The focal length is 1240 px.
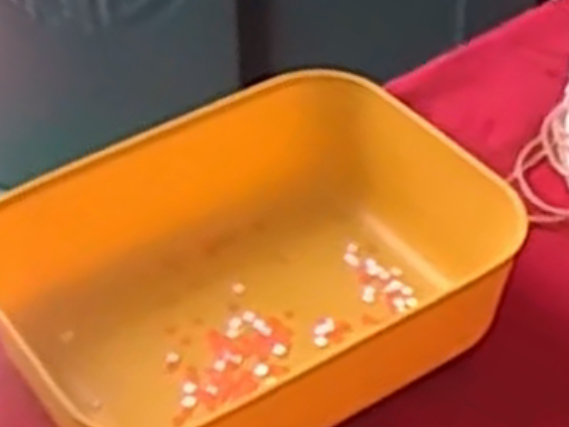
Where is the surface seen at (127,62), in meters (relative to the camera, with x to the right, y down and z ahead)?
(-0.123, -0.118, 0.966)

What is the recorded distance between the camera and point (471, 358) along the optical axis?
19.31 inches

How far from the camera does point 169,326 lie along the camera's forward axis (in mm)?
504

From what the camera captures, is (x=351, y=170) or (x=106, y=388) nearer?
(x=106, y=388)

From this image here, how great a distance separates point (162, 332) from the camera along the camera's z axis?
50.1 cm

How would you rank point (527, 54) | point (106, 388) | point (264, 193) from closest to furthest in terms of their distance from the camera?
point (106, 388)
point (264, 193)
point (527, 54)

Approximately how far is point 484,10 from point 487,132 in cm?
16.6

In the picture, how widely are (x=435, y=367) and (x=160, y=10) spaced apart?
51.1cm

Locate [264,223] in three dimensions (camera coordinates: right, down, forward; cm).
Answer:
(-0.9, 0.5, 54.7)

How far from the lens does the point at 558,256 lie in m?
0.532

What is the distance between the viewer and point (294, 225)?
0.551 metres

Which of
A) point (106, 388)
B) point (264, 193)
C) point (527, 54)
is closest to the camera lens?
point (106, 388)

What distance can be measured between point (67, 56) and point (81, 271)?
518mm

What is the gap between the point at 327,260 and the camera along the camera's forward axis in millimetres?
531

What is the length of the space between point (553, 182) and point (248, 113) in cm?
14.6

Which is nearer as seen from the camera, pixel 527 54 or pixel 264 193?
pixel 264 193

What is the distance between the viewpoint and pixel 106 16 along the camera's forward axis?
93.8cm

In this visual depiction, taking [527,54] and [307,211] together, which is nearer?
[307,211]

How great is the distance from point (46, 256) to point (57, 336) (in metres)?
0.032

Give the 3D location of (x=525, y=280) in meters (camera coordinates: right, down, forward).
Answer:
(0.098, 0.028, 0.522)

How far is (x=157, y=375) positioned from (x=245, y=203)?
94 millimetres

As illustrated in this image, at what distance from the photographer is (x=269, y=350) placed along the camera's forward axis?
501 mm

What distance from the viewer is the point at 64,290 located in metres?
0.502
